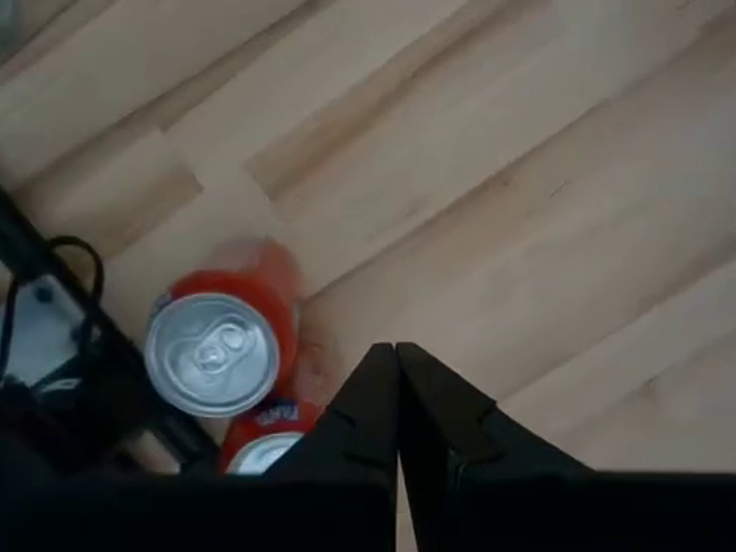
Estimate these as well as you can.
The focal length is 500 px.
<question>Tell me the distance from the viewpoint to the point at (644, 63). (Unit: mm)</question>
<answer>310 mm</answer>
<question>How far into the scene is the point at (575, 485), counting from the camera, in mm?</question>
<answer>37 mm</answer>
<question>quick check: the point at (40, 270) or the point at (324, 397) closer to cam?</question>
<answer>the point at (324, 397)</answer>
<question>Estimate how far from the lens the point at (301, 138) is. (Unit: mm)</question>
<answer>299 mm</answer>
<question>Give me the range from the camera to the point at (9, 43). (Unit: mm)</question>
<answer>268 mm</answer>
